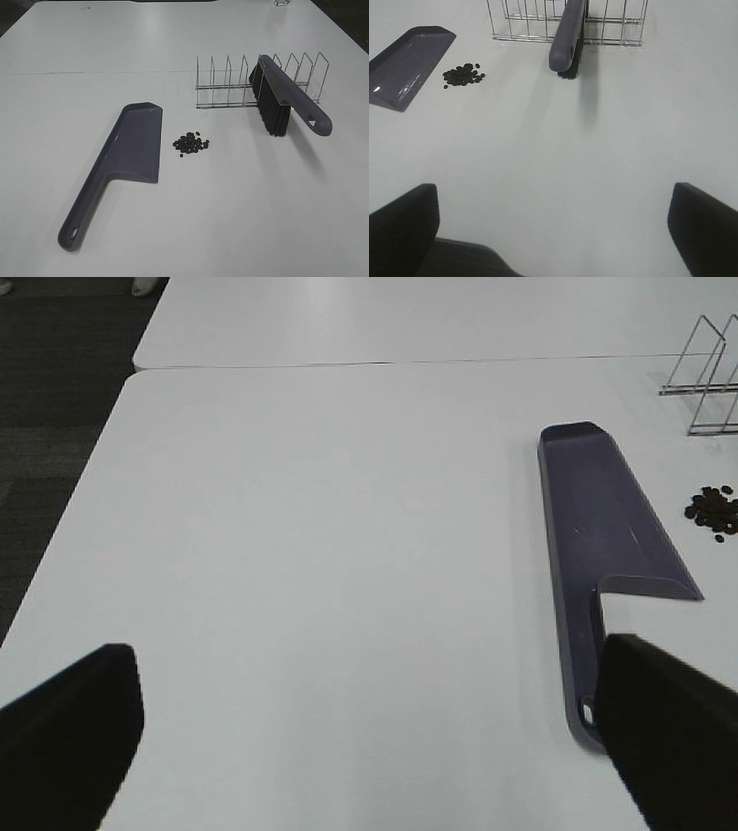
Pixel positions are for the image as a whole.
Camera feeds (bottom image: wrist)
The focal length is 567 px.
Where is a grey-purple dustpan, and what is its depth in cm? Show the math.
Location: (600, 532)
Edge pixels: (553, 590), (689, 575)
Size in the image = √((689 - 553)² + (590 - 575)²) = 137 px
Actual size ≈ 11.6 cm
Distance = focal length × actual size / size in the image = 567 × 11.6 / 137 = 48.0 cm
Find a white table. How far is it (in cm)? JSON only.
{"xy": [324, 532], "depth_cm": 50.0}
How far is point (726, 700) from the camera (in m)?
0.090
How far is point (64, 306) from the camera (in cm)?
231.8
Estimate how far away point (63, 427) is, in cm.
181.8
